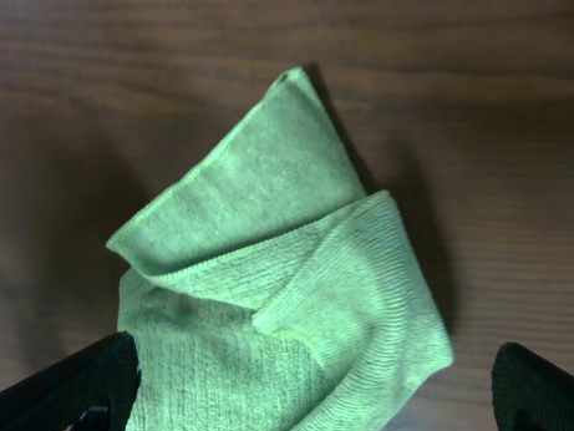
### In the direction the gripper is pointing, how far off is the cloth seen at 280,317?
4.0 inches

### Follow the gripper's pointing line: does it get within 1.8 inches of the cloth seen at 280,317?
no

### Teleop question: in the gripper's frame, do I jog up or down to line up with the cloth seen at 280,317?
down

